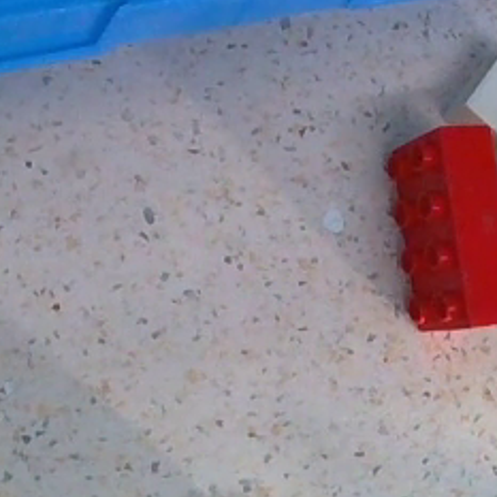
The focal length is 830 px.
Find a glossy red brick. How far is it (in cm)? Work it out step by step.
Position in the image: (457, 265)
Edges: (436, 130), (468, 328)
Size in the image = √((468 − 436)² + (328 − 130)²) = 201 px
Real size ≈ 6.2 cm
Depth = focal length × real size ÷ size in the image = 830 × 6.2 ÷ 201 = 25.6 cm
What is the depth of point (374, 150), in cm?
29.0
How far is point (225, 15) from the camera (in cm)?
24.6
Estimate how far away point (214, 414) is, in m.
0.26
